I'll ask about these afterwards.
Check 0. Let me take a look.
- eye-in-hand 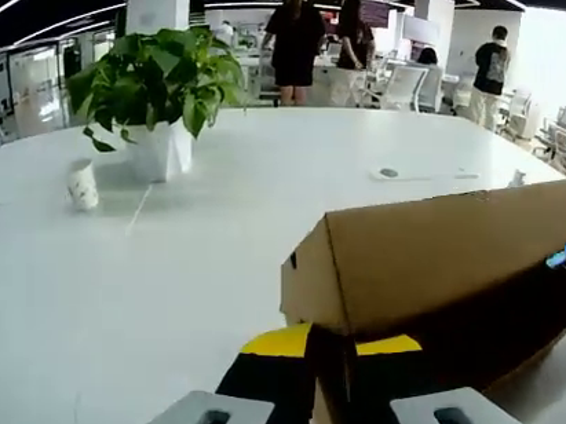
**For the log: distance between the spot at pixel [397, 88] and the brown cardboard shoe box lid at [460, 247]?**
About 2.75 m.

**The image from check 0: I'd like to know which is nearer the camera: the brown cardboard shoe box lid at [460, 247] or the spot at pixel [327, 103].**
The brown cardboard shoe box lid at [460, 247] sits closer.

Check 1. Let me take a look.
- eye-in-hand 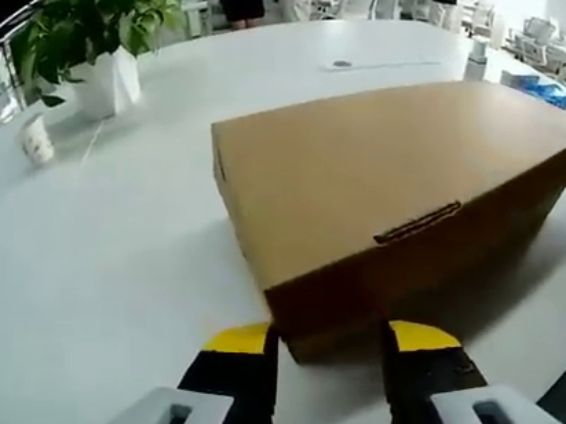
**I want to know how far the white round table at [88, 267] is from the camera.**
The camera is 0.24 m from the white round table at [88, 267].

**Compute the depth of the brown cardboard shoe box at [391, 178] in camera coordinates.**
Depth: 0.12 m.

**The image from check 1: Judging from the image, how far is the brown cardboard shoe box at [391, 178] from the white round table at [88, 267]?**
That's roughly 0.28 m.

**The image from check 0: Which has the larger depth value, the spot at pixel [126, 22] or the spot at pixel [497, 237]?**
Probably the spot at pixel [126, 22].

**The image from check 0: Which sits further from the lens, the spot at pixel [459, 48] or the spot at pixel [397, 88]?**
The spot at pixel [459, 48] is deeper.

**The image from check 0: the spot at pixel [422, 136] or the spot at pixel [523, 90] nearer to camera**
the spot at pixel [422, 136]

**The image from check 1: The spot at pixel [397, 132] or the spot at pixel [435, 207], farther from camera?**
The spot at pixel [397, 132], it's more distant.

